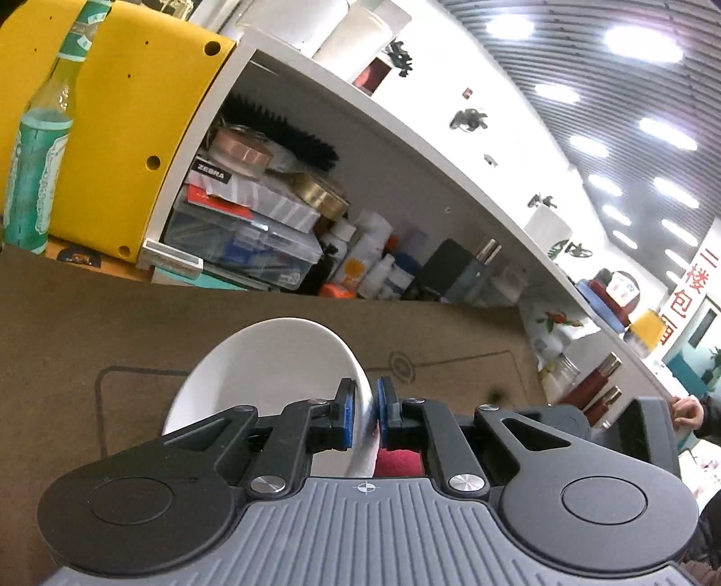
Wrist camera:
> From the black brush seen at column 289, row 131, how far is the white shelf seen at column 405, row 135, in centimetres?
16.4 centimetres
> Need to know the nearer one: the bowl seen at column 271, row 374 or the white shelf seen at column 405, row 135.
the bowl
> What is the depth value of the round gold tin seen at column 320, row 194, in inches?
14.6 inches
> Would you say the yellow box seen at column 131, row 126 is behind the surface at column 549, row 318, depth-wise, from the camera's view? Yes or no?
no
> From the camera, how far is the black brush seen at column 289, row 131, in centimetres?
37.5 centimetres
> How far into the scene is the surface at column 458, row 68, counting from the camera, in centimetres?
275.6 centimetres
